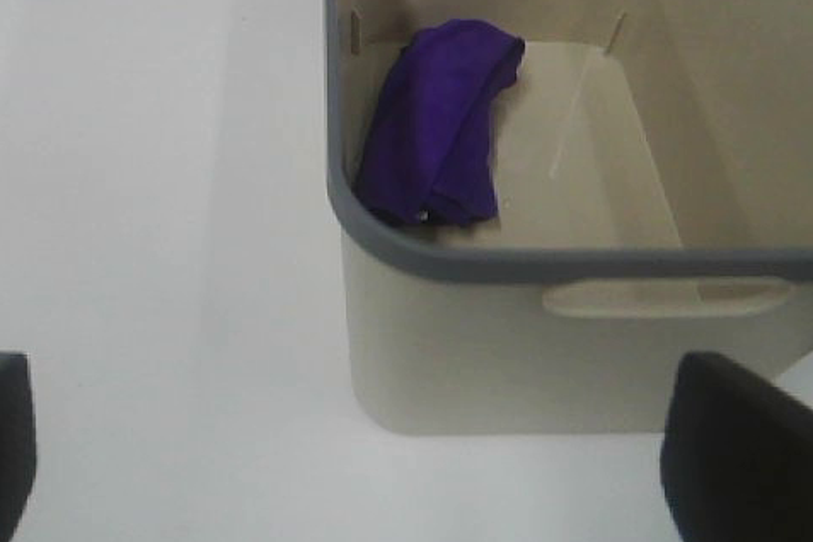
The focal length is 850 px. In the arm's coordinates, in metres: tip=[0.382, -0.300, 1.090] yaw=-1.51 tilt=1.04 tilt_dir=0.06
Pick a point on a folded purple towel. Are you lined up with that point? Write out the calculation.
Folded purple towel: pixel (442, 121)
Going straight down, the gripper lands: below the picture
Offset right in the picture ≈ 0.070 m
Offset up in the picture ≈ 0.320 m
Picture right, in the arm's axes = (cos(yaw), sin(yaw)) = (cos(-1.51), sin(-1.51)) = (0.061, -0.998)
Picture up, in the arm's axes = (-sin(yaw), cos(yaw)) = (0.998, 0.061)
Move = offset right × picture right + offset up × picture up = 0.070 × (0.061, -0.998) + 0.320 × (0.998, 0.061) = (0.324, -0.050) m
New position = tip + move = (0.382, -0.300) + (0.324, -0.050) = (0.706, -0.350) m
Distance to move = √(0.324² + (-0.050)²) = 0.328 m
Lined up (within 0.02 m)? 0.328 ≥ 0.02, so no
